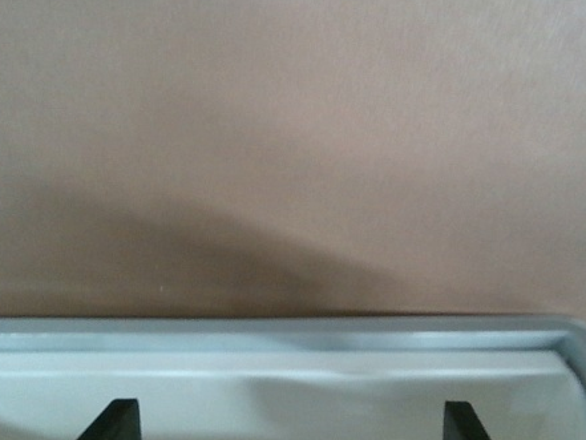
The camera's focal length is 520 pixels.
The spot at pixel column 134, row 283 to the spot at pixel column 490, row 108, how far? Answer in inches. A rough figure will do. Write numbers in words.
Six inches.
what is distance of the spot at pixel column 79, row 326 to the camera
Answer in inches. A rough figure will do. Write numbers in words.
Eight inches.
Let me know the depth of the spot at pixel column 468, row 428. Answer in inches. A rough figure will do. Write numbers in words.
Five inches.
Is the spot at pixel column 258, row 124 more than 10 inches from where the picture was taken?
No.
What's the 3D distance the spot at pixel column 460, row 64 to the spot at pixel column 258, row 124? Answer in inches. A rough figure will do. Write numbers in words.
Three inches.
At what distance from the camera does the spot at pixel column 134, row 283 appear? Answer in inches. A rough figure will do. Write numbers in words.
Eight inches.
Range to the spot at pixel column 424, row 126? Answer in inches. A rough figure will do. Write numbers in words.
Seven inches.
